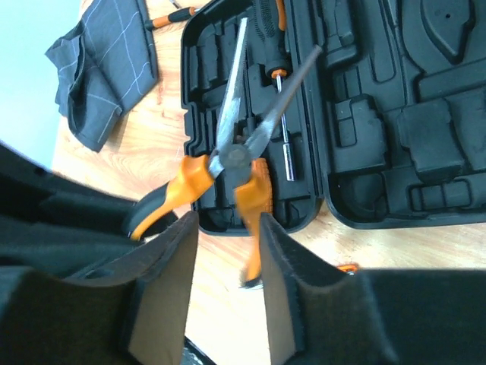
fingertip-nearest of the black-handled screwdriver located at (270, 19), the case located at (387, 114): the case
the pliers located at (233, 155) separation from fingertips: 0.034 m
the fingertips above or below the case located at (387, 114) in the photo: below
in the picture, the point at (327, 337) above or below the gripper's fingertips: below
